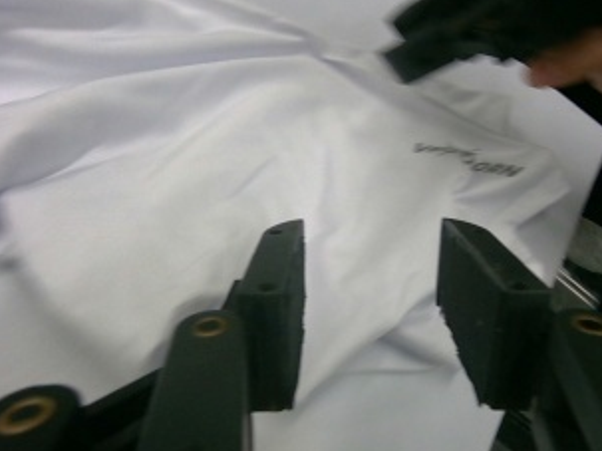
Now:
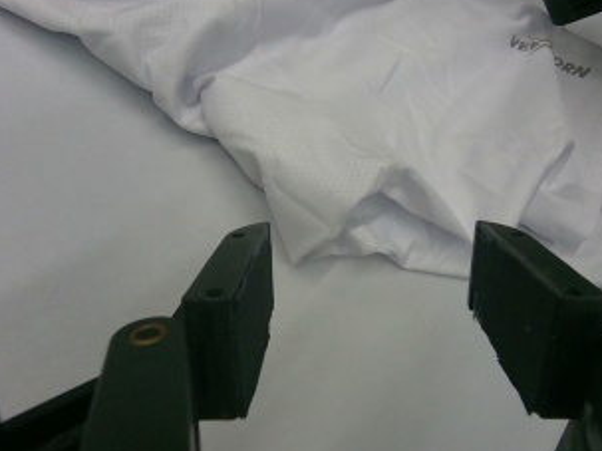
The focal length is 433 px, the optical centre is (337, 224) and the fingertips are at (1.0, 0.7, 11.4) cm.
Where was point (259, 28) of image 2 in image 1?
[93, 133]
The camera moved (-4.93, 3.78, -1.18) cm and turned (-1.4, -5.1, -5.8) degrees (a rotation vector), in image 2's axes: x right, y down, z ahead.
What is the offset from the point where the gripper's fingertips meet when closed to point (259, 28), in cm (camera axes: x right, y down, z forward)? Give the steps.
Match in image 1: (93, 133)
Lens distortion: small
Without the rotation = (93, 133) rotated by (1.4, 5.1, 5.8) degrees = (151, 105)
Disparity in x = 151 − 259 = -108 px
Pixels from centre = 151 − 337 = -186 px
Depth = (focal length × move right − pixels from centre × move ahead) / disparity = (433 × (-4.93) − (-186) × (-1.18)) / (-108) = (-2134.69 − 219.48) / (-108) = -2354.17 / (-108) = 21.8 cm
Right of the camera = (x − centre x) × depth / focal length = (259 − 337) × 21.8 / 433 = -3.9 cm
Down from the camera = (y − centre y) × depth / focal length = (28 − 224) × 21.8 / 433 = -9.9 cm
From the fingertips = (right, down, depth) − fingertips = (-3.9, -9.9, 21.8) − (1.0, 0.7, 11.4) = (-4.9, -10.6, 10.4) cm
Between the fingers? no
